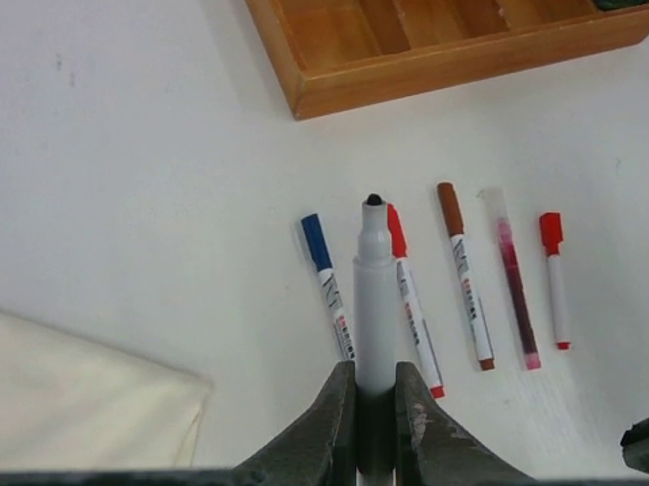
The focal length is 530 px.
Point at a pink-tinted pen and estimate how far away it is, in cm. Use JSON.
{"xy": [492, 196], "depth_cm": 40.7}
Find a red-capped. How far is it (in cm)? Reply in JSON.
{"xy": [549, 224], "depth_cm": 40.3}
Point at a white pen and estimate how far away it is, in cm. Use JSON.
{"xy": [374, 264], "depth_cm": 10.3}
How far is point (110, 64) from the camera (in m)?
0.36
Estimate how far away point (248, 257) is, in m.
0.35
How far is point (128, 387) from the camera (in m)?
0.30
